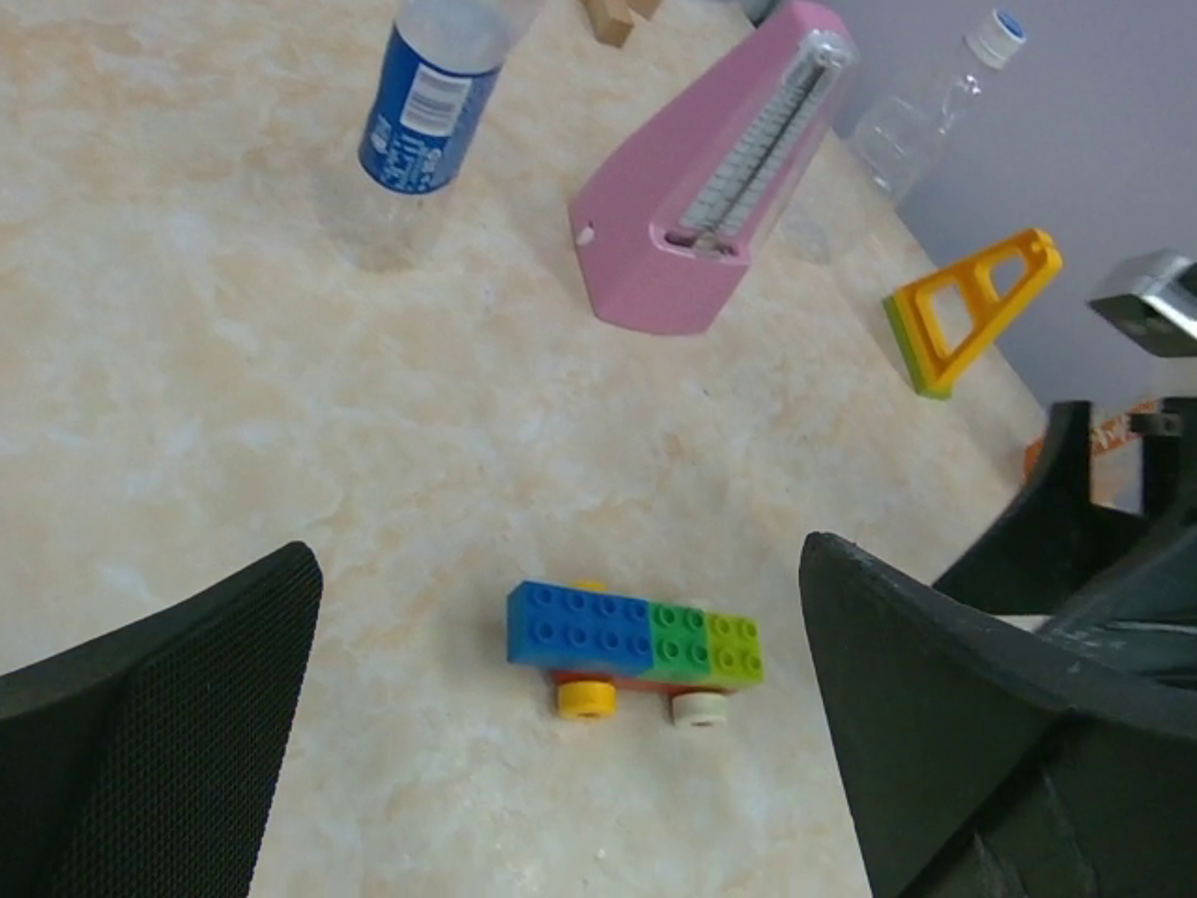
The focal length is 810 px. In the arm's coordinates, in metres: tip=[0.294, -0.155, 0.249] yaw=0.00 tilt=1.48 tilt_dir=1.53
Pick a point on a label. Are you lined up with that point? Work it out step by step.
Label: at (429, 101)
Where the gripper would land, going straight down: (325, 793)
Error right in the picture ≈ -0.025 m, after correcting for the viewing angle (in raw pixels, the point is right of the landing spot)
Error up in the picture ≈ 0.267 m
Picture right, in the arm's axes = (cos(yaw), sin(yaw)) = (cos(0.00), sin(0.00)) = (1.000, 0.000)
Picture up, in the arm's axes = (-sin(yaw), cos(yaw)) = (0.000, 1.000)
Move = error right × picture right + error up × picture up = -0.025 × (1.000, 0.000) + 0.267 × (0.000, 1.000) = (-0.025, 0.267) m
Goal = tip + move = (0.294, -0.155) + (-0.025, 0.267) = (0.269, 0.112) m
Length of the move = √((-0.025)² + 0.267²) = 0.268 m
Lined up (within 0.02 m)? 0.268 ≥ 0.02, so no
